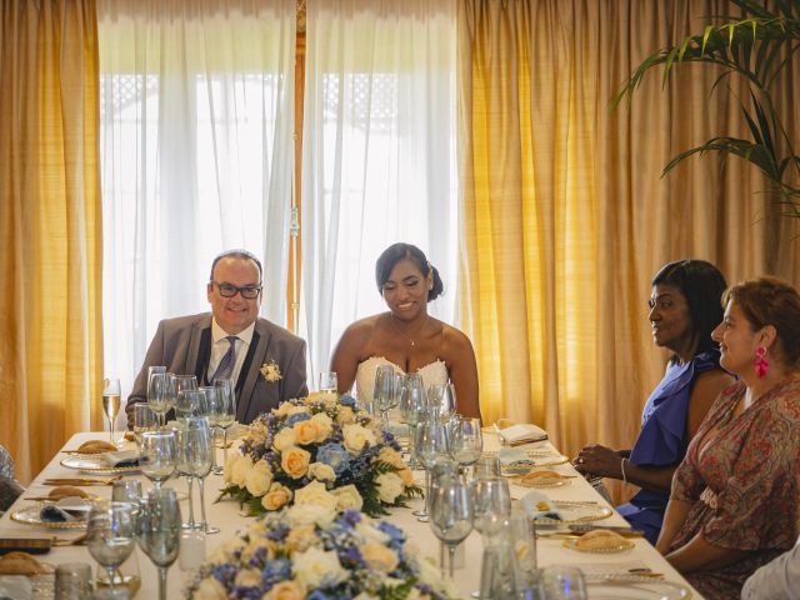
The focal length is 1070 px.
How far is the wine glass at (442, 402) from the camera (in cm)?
336.1
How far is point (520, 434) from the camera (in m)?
3.749
